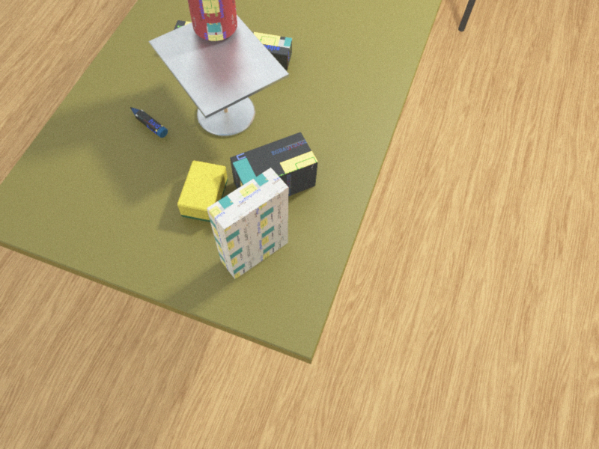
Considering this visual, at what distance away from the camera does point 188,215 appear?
0.845 meters

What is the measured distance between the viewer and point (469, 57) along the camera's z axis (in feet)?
7.407

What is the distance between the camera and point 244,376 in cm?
163.2

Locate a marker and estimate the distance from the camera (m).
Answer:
(150,123), 0.914 m

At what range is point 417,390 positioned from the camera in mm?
1626

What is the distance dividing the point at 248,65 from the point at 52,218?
39.5 centimetres

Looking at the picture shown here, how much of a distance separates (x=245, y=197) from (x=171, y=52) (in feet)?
1.007

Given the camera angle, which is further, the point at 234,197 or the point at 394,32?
the point at 394,32

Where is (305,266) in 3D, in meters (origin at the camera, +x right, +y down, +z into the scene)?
(0.009, 0.065, 0.819)

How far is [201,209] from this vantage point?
817mm

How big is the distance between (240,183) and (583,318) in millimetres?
1429

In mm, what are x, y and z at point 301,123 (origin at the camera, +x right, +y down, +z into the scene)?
(3, -180, 945)

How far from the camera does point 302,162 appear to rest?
81.9 cm

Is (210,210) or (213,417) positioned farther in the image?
(213,417)

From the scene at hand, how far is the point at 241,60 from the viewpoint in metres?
0.823

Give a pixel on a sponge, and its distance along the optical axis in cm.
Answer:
(202, 189), 83.1 cm

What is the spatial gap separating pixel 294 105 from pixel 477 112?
4.548 ft

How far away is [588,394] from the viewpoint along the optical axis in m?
1.633

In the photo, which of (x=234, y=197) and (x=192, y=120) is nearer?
(x=234, y=197)
